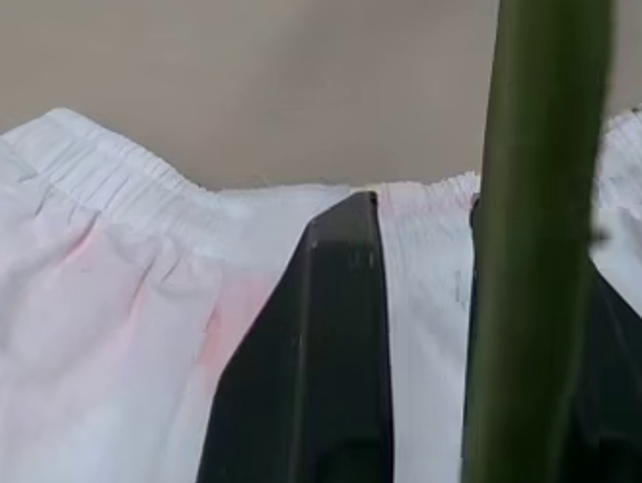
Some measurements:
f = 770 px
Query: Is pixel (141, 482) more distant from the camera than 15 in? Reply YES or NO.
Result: NO.
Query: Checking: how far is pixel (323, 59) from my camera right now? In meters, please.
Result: About 0.290 m.
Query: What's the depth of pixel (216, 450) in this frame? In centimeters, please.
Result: About 6.5 cm.
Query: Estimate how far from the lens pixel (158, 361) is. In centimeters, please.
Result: About 21.0 cm.
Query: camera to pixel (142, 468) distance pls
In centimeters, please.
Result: About 19.7 cm.
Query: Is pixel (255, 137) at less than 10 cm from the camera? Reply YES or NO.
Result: NO.
